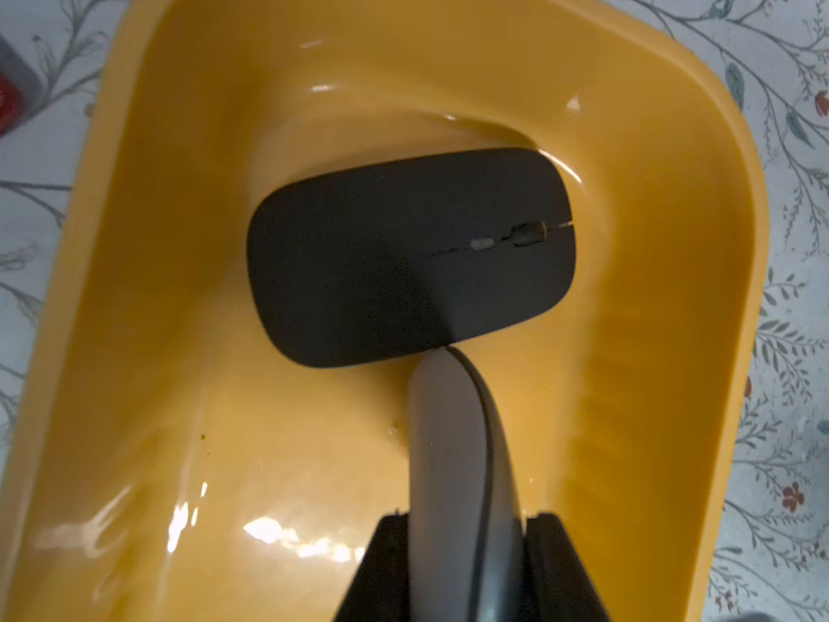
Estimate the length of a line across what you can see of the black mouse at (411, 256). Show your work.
Physical span ≈ 10.6 cm
Edges: (251, 287), (572, 225)
Span in the image = √((572 − 251)² + (287 − 225)²) = 327 px
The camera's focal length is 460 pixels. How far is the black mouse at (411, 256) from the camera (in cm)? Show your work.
Depth = focal length × physical span ÷ span in the image = 460 × 10.6 ÷ 327 = 14.9 cm
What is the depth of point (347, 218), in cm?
14.1
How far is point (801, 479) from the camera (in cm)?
22.8
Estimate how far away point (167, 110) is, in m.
0.102
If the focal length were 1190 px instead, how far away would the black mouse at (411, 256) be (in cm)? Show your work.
Depth = focal length × physical span ÷ span in the image = 1190 × 10.6 ÷ 327 = 38.6 cm
